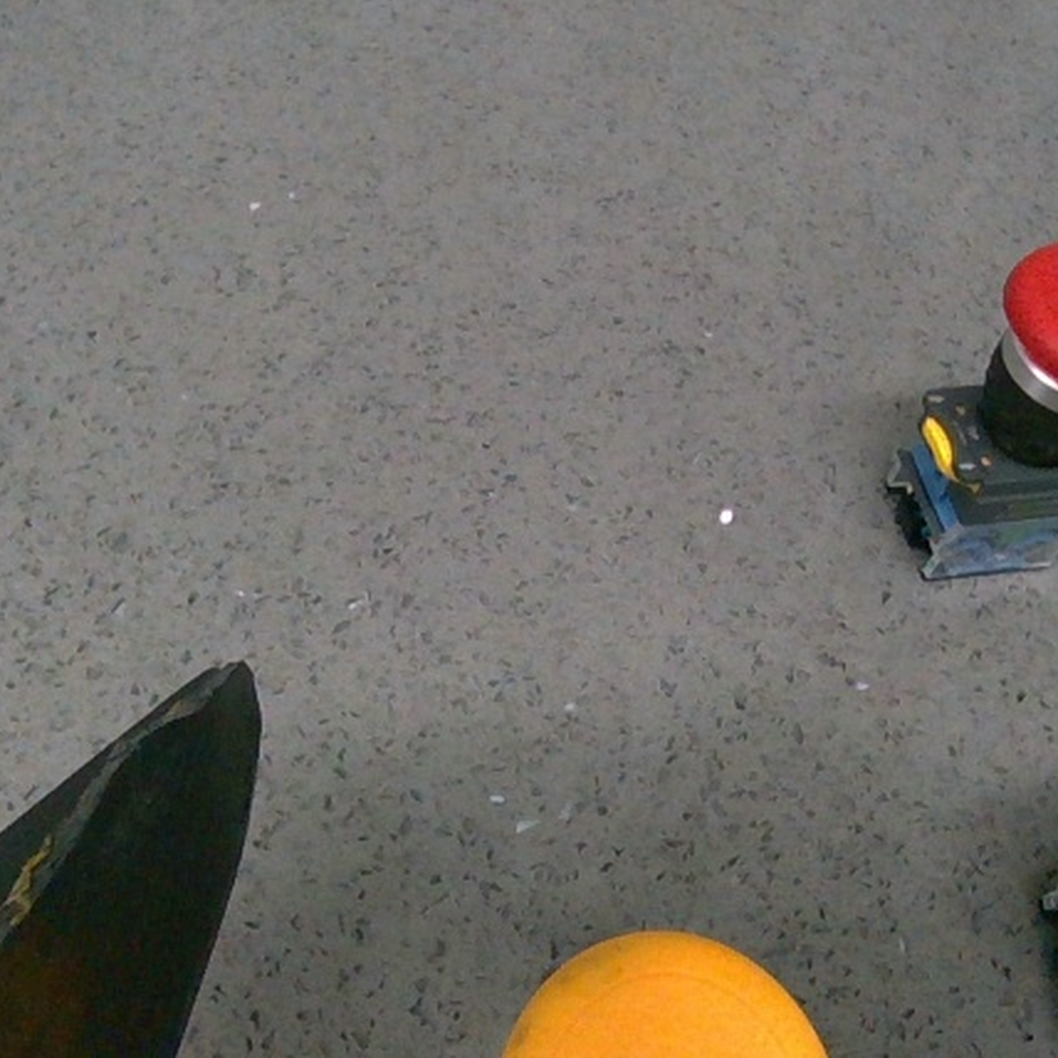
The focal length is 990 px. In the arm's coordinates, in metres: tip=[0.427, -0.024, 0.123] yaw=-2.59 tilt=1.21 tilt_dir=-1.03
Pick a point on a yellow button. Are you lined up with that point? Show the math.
Yellow button: at (661, 994)
Going straight down, the gripper lands at: (574, 947)
Offset right in the image ~ 0.004 m
Offset up in the image ~ -0.024 m
Image right, in the arm's axes = (cos(yaw), sin(yaw)) = (cos(-2.59), sin(-2.59)) = (-0.852, -0.524)
Image up, in the arm's axes = (-sin(yaw), cos(yaw)) = (0.524, -0.852)
Move = offset right * image right + offset up * image up = 0.004 * (-0.852, -0.524) + (-0.024) * (0.524, -0.852) = (-0.016, 0.018) m
Goal = tip + move = (0.427, -0.024) + (-0.016, 0.018) = (0.411, -0.006) m
Length of the move = sqrt((-0.016)**2 + 0.018**2) = 0.024 m
Lined up (within 0.02 m)? 0.024 >= 0.02, so no
